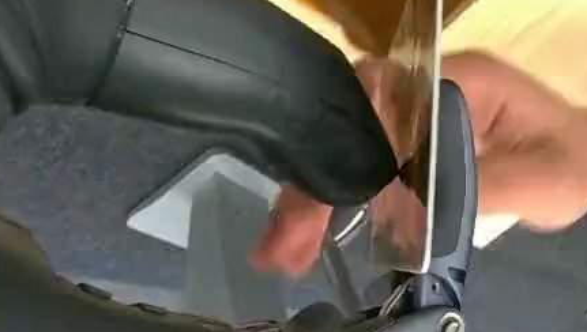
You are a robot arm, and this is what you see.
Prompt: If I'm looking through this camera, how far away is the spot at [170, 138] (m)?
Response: about 1.443 metres

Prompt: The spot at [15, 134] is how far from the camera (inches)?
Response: about 52.1 inches

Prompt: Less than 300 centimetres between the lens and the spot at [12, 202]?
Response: yes

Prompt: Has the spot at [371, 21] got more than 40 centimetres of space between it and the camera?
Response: no

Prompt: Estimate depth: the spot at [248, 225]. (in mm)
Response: about 1534 millimetres

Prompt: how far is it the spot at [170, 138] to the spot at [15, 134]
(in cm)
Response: about 30.9 centimetres

